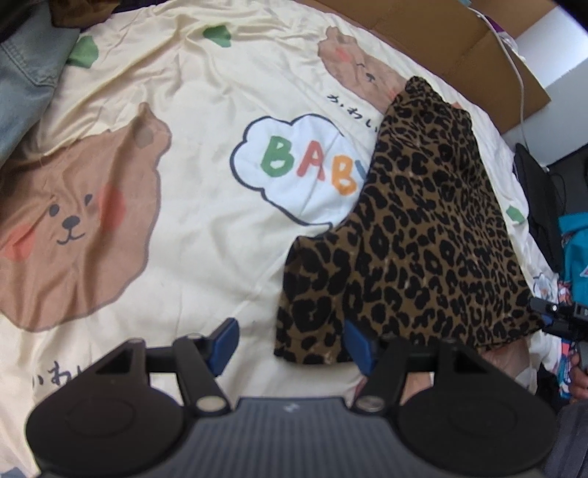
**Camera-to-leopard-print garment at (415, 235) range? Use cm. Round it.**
About 23cm.

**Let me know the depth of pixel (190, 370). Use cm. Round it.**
It's 7cm away.

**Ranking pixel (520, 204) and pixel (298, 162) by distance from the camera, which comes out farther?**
I'd go with pixel (520, 204).

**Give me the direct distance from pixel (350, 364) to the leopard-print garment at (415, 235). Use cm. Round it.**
13cm or so.

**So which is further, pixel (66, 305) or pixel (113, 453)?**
That would be pixel (66, 305).

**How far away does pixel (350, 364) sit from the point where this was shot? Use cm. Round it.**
Pixel (350, 364) sits about 20cm away.

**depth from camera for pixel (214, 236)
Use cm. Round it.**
I'd estimate 19cm.

